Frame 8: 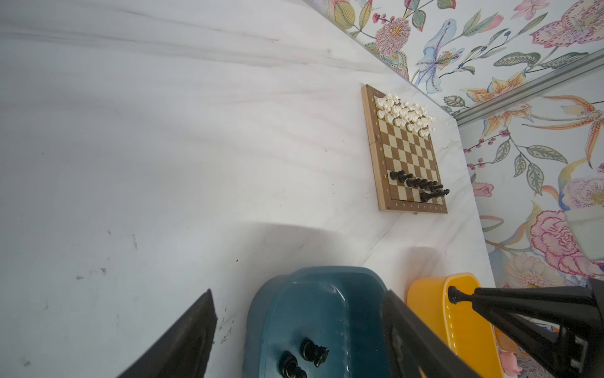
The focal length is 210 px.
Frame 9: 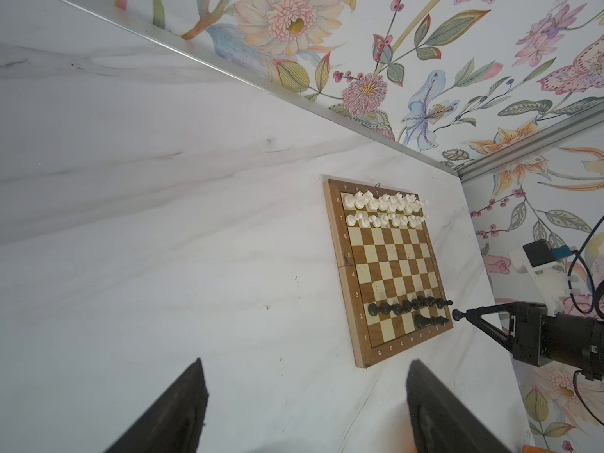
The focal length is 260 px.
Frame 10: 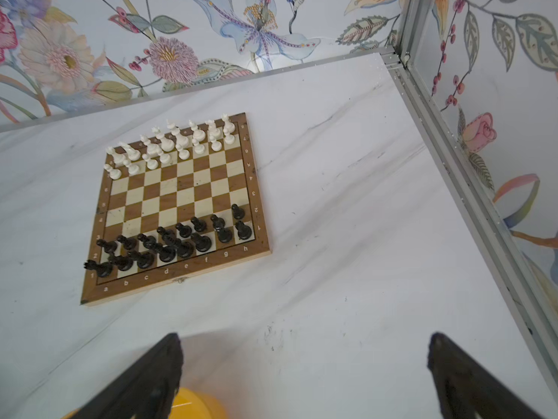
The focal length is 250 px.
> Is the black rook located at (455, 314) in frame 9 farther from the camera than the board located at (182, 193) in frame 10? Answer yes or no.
yes
